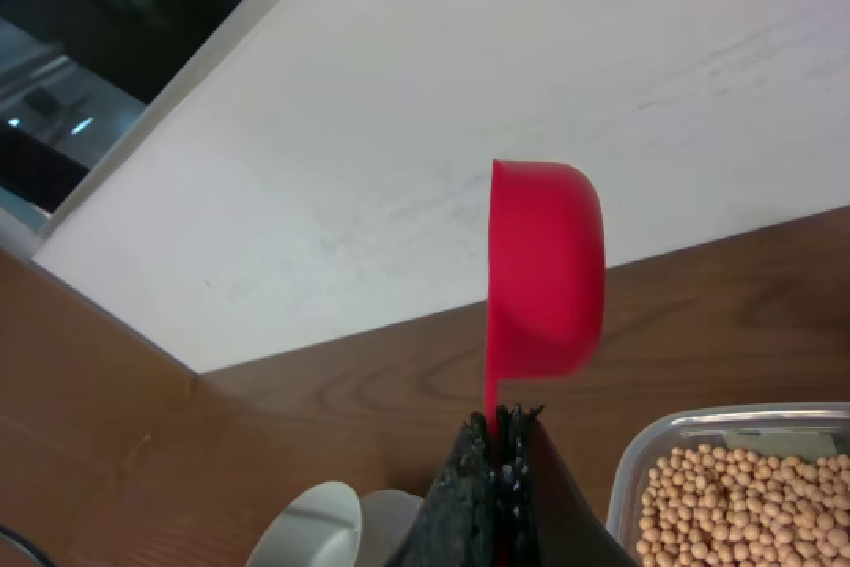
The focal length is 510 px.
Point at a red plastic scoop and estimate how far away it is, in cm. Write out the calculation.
Position in the image: (545, 222)
Edges: (488, 295), (603, 298)
Apparent span = sqrt((603 - 488)**2 + (298 - 295)**2) = 115 px
Physical span ~ 2.3 cm
Depth = focal length * physical span / apparent span = 510 * 2.3 / 115 = 10.2 cm
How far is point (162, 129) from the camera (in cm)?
56.4
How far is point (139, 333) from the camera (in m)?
0.995
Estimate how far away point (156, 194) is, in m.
0.653
